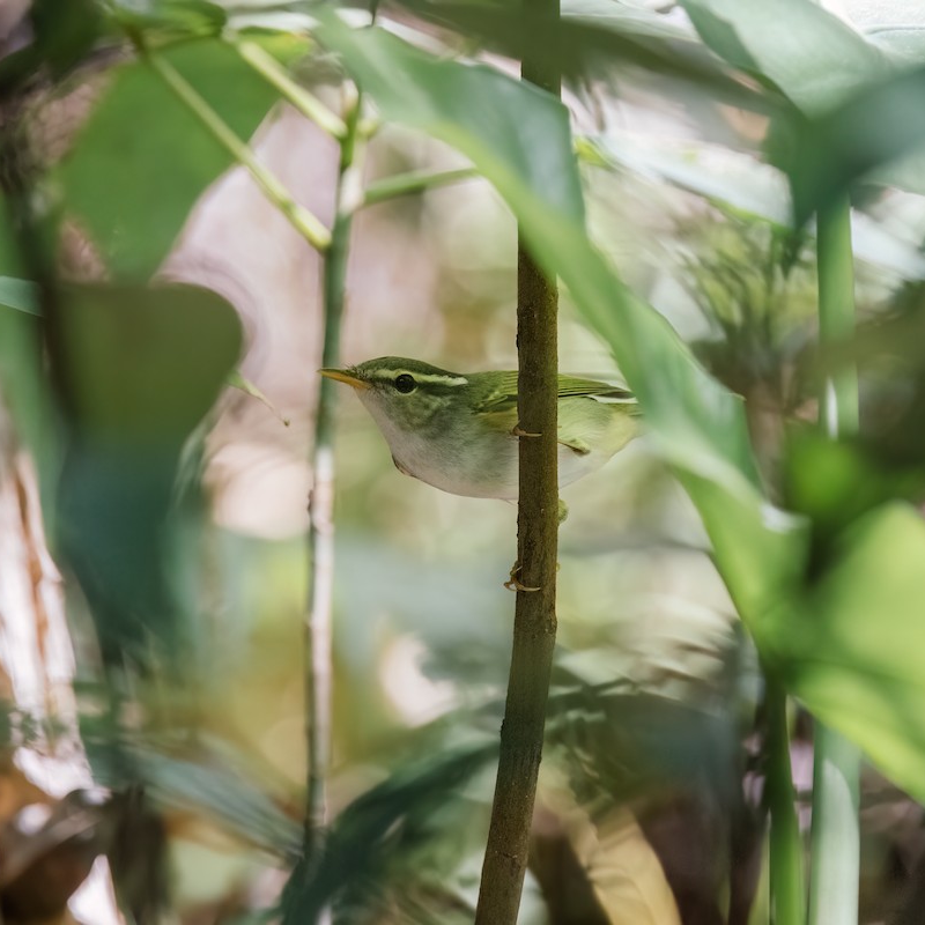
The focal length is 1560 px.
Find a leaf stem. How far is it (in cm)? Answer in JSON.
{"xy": [326, 500], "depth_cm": 49.7}
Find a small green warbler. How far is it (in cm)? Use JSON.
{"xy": [483, 423], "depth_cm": 43.9}
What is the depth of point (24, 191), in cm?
64.4
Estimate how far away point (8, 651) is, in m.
0.614
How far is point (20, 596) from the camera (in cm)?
61.7
